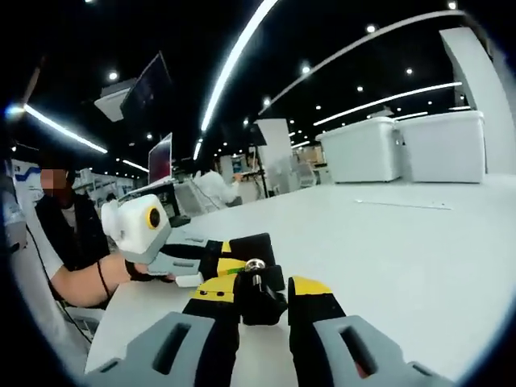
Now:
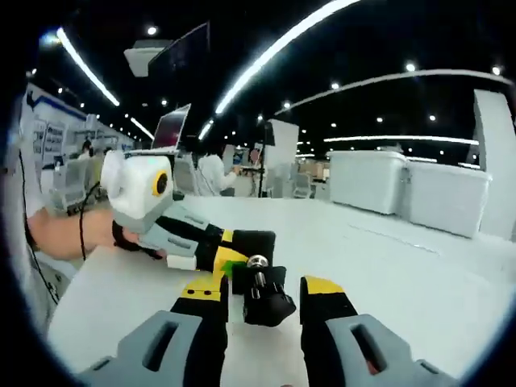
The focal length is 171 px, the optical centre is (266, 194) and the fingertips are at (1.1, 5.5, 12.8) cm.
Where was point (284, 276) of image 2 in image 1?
[281, 274]
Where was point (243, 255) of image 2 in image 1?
[243, 260]
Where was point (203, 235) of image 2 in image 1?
[204, 252]
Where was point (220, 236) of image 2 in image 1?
[220, 248]
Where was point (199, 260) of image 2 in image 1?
[204, 275]
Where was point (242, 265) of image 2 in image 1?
[241, 271]
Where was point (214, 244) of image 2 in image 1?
[215, 257]
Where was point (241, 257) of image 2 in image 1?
[240, 263]
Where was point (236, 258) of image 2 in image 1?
[236, 265]
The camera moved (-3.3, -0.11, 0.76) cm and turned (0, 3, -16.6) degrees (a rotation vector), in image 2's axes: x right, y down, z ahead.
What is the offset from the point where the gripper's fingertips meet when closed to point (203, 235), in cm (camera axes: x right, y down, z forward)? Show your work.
In image 1: (204, 252)
Lens distortion: too large to triangulate
Depth by eye ≈ 18.0 cm
Right of the camera ≈ -7.1 cm
Down from the camera ≈ 4.7 cm
From the fingertips = (right, down, depth) - fingertips = (-7.1, 4.7, 18.0) - (1.1, 5.5, 12.8) = (-8.2, -0.8, 5.2) cm
If I closed now, would that point be between the fingertips? no
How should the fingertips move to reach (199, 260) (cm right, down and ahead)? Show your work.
In image 1: (204, 275)
Lens distortion: too large to triangulate
Depth by eye ≈ 15.5 cm
Right of the camera ≈ -6.8 cm
Down from the camera ≈ 6.8 cm
From the fingertips = (right, down, depth) - fingertips = (-6.8, 6.8, 15.5) - (1.1, 5.5, 12.8) = (-7.9, 1.3, 2.7) cm
If I closed now, would that point be between the fingertips? no
